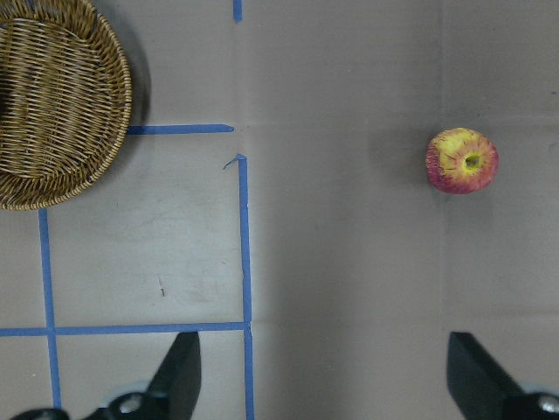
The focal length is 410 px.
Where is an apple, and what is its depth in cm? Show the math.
Location: (462, 159)
Opposite edges: (462, 128), (462, 193)
Apparent size = 193 − 128 = 65 px
Actual size ≈ 6.9 cm
Distance from the camera = focal length × actual size / apparent size = 410 × 6.9 / 65 = 43.5 cm
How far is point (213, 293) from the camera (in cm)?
49.6
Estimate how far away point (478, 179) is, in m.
0.425
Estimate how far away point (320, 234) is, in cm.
49.1
